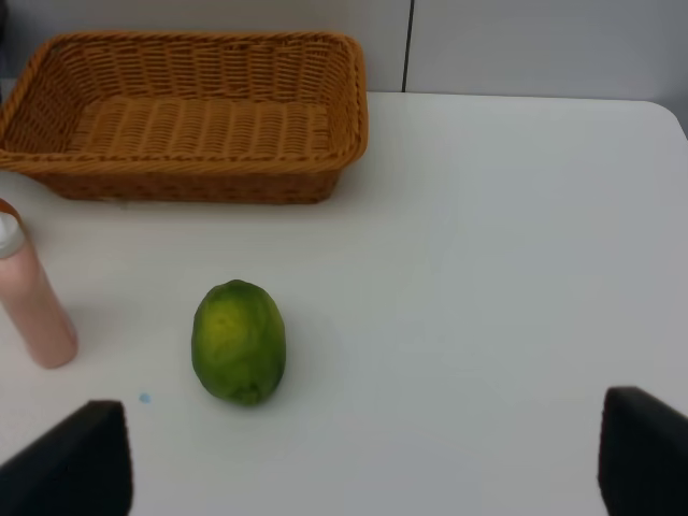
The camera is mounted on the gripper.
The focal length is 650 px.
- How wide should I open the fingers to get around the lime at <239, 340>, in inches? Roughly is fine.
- Around 2 inches across.
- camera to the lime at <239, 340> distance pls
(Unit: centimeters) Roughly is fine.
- 38 centimeters or so.
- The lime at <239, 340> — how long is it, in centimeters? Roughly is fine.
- Roughly 8 centimeters.
